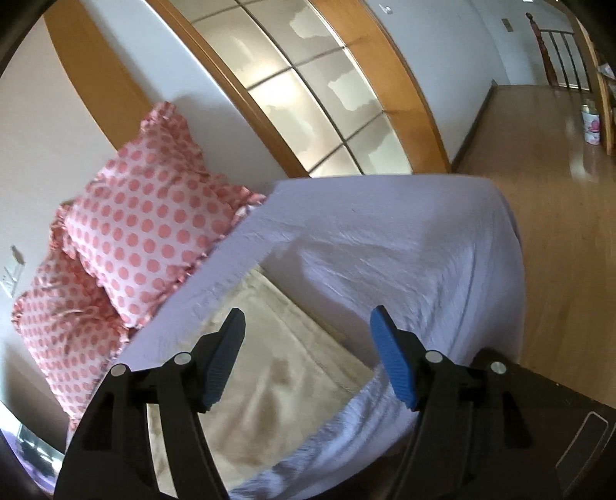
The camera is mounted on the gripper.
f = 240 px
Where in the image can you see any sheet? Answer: (404, 250)
